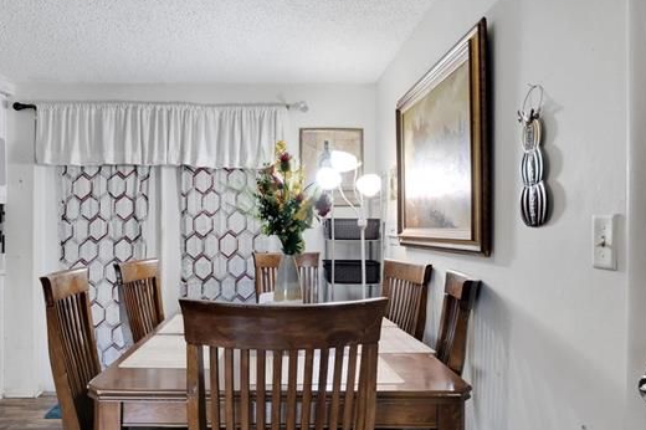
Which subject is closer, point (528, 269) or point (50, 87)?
point (528, 269)

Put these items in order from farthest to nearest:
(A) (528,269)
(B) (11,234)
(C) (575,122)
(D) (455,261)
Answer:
(B) (11,234) → (D) (455,261) → (A) (528,269) → (C) (575,122)

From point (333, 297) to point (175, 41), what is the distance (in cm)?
201

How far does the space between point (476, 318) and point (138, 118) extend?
279 cm

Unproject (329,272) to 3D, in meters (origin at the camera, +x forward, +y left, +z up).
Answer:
(3.65, -0.03, -0.41)

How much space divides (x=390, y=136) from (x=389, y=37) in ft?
2.23

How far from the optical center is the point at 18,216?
11.7ft

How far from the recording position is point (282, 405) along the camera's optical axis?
129 cm

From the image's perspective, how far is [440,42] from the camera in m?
2.35

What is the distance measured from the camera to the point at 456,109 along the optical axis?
2038 mm

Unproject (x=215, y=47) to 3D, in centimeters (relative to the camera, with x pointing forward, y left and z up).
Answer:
(298, 66, 101)

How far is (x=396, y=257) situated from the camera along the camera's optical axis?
10.6 ft

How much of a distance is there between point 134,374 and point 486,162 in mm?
1333

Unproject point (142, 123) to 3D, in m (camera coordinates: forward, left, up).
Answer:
(3.63, 1.36, 0.68)

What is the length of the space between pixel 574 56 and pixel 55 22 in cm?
246

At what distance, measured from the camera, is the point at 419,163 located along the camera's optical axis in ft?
8.46

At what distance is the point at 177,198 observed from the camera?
373cm

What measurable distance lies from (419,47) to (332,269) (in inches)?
60.4

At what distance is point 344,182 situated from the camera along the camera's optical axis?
3815 millimetres

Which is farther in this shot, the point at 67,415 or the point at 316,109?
the point at 316,109

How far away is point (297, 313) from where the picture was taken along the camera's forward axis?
1.15 meters

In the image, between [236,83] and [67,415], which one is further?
[236,83]

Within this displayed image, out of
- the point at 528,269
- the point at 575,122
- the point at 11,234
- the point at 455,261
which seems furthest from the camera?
the point at 11,234
